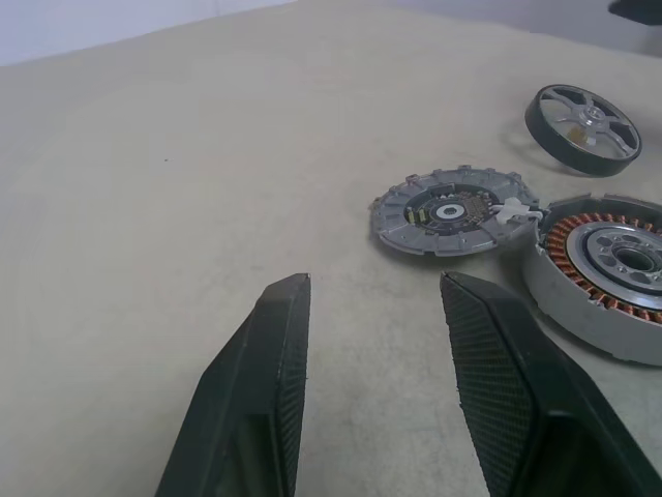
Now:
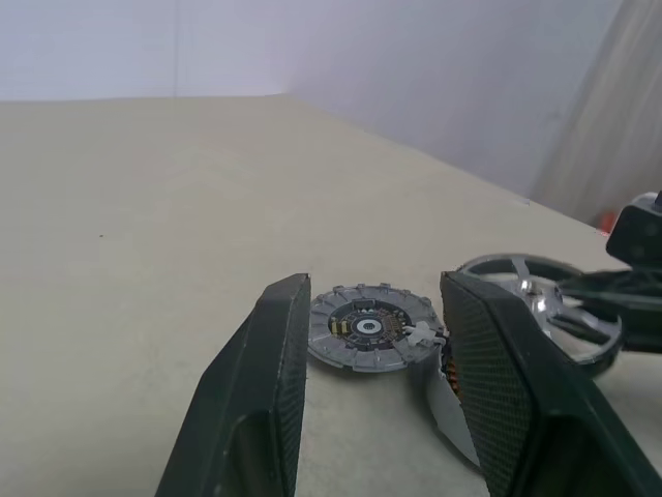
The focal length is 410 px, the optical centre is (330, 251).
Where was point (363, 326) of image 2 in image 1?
[443, 212]
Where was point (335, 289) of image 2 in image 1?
[409, 179]
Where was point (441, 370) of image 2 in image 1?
[539, 245]
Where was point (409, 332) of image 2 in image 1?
[497, 211]
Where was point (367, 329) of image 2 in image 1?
[448, 214]
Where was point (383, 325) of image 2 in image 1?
[466, 208]
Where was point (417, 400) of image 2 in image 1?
[513, 279]
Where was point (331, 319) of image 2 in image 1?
[407, 209]
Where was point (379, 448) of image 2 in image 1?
hidden
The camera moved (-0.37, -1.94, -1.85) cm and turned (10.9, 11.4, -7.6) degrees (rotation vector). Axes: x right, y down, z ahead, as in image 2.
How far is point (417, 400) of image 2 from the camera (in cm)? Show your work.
Match in image 1: (513, 279)
Lens distortion: small
Corrected for the turn = (513, 279) rotated by (-10.9, -11.4, 7.6) degrees = (417, 373)
Shift in y = 373 - 400 = -27 px
Pixels from centre = 373 - 251 = 122 px
Depth = (focal length * move down - pixels from centre * move ahead) / shift = (410 * (-1.94) - 122 * (-1.85)) / (-27) = (-795.4 - (-225.7)) / (-27) = -569.7 / (-27) = 21.1 cm
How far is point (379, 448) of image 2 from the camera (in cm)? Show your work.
Match in image 1: hidden, so can't triangulate
Depth ~ 18.7 cm
